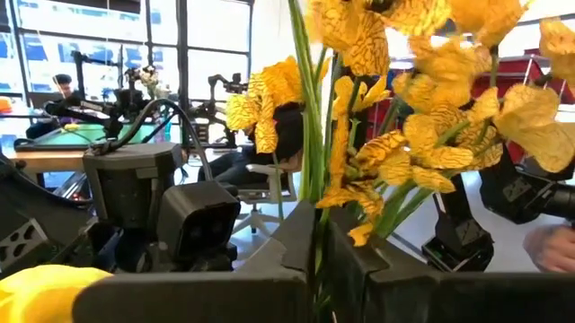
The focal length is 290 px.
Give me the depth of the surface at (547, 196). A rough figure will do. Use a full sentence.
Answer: The surface at (547, 196) is at a depth of 46 cm.
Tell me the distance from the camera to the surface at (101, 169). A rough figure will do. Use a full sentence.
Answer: In camera coordinates, the surface at (101, 169) has a depth of 24 cm.
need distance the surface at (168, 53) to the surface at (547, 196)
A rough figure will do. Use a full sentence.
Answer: The straight-line distance between the surface at (168, 53) and the surface at (547, 196) is 400 cm.
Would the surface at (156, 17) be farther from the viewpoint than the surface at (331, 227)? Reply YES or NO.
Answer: YES
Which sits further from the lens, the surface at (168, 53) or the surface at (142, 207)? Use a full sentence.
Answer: Comparing the surface at (142, 207) with the surface at (168, 53), the object at greater depth is the surface at (168, 53).
